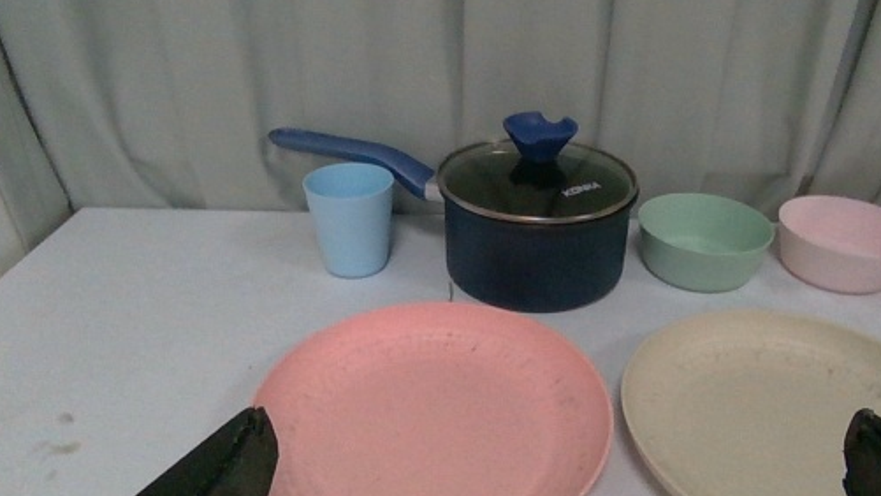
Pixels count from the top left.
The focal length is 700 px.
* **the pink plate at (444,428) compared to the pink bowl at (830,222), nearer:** The pink plate.
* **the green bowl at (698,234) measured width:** 11.4 centimeters.
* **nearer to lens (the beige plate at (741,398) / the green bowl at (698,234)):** The beige plate.
